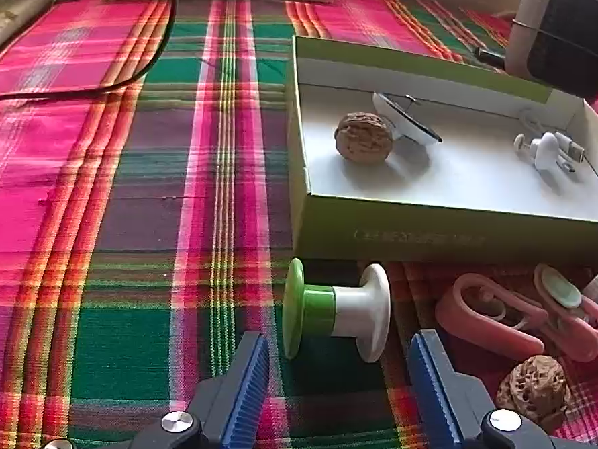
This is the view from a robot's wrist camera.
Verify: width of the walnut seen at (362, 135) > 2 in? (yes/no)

No

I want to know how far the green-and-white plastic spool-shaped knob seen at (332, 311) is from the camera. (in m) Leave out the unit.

0.129

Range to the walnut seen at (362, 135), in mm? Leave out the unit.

198

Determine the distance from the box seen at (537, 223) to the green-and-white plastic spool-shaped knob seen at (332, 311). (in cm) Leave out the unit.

10.1

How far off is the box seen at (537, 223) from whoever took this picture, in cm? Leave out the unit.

16.6

